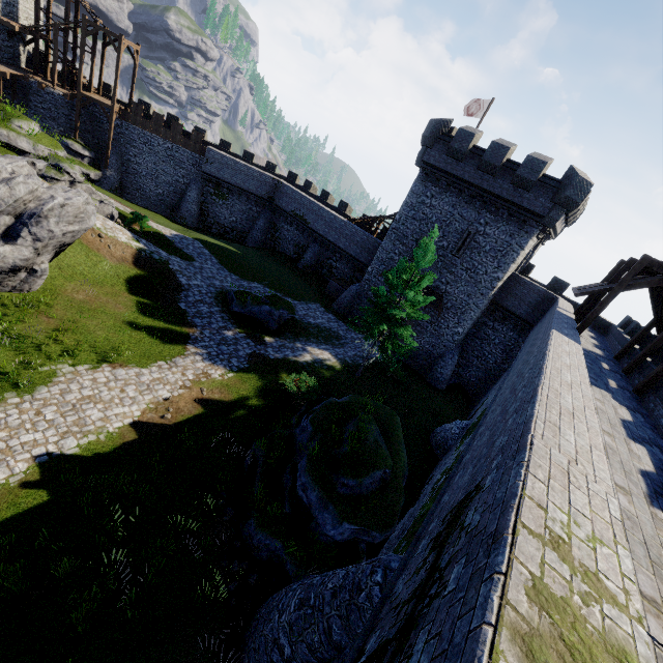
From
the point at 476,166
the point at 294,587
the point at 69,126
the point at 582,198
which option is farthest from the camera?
the point at 69,126

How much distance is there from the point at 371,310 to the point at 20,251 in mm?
16427

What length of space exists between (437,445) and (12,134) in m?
31.3

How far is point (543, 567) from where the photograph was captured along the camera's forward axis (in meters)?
2.25

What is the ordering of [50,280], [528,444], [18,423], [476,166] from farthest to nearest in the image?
[476,166] → [50,280] → [18,423] → [528,444]

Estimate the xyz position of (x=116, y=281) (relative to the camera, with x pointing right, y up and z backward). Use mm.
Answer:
(-12513, 2925, -19297)

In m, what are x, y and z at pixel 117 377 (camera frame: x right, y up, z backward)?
(-9.34, -2.01, -14.48)

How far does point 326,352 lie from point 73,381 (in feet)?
47.8

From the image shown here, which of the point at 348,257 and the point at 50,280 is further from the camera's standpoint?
the point at 348,257

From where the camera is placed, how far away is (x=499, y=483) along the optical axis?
3.44 metres

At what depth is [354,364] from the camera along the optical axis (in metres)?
24.3

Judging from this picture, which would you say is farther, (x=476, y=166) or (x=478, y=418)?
(x=476, y=166)

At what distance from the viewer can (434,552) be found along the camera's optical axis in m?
3.72

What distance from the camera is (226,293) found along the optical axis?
24031mm

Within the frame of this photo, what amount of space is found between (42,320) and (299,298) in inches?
709

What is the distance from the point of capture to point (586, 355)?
595 inches

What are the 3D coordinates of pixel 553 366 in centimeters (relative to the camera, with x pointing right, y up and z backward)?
(459, -72, -685)

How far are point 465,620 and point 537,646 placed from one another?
0.38 meters

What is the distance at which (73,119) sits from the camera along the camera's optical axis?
108 feet

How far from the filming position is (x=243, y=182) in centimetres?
3784

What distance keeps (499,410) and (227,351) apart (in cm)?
1522

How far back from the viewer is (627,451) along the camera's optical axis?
754 centimetres

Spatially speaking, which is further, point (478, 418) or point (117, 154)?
point (117, 154)
